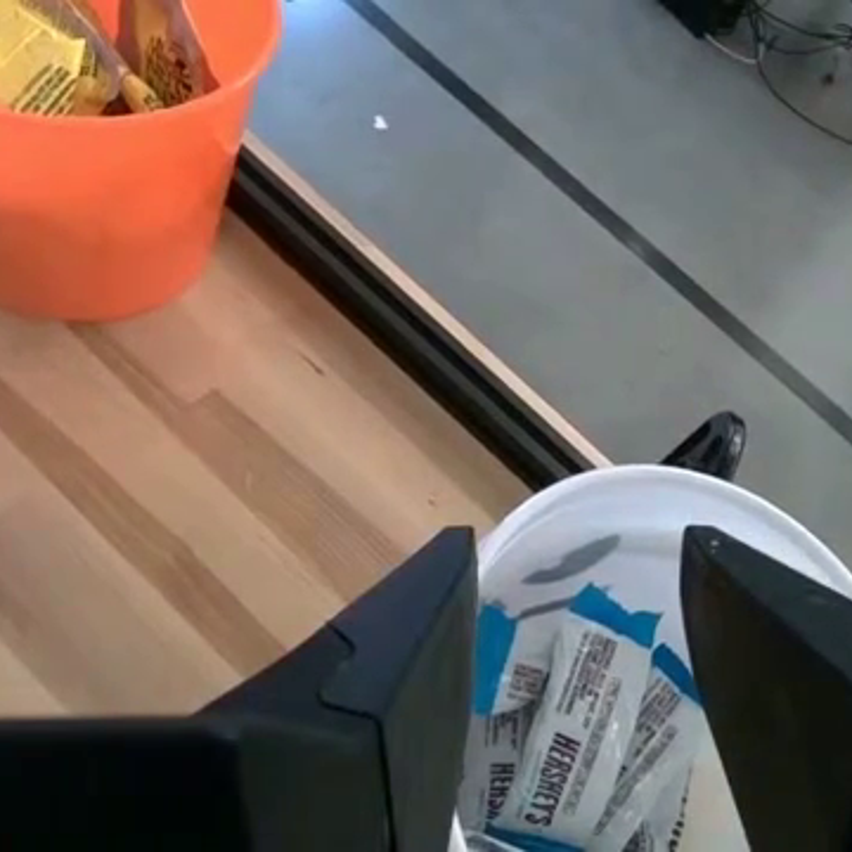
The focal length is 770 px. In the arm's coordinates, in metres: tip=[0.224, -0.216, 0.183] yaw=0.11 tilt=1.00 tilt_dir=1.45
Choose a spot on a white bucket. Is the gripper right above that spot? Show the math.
White bucket: pixel (659, 602)
Where the gripper would land: (357, 786)
Error right in the picture ≈ 0.085 m
Error up in the picture ≈ 0.053 m
Picture right, in the arm's axes = (cos(yaw), sin(yaw)) = (cos(0.11), sin(0.11)) = (0.994, 0.110)
Picture up, in the arm's axes = (-sin(yaw), cos(yaw)) = (-0.110, 0.994)
Move = error right × picture right + error up × picture up = 0.085 × (0.994, 0.110) + 0.053 × (-0.110, 0.994) = (0.079, 0.062) m
Target = tip + move = (0.224, -0.216) + (0.079, 0.062) = (0.303, -0.154) m
Distance to move = √(0.079² + 0.062²) = 0.100 m
Lined up (within 0.02 m)? 0.100 ≥ 0.02, so no
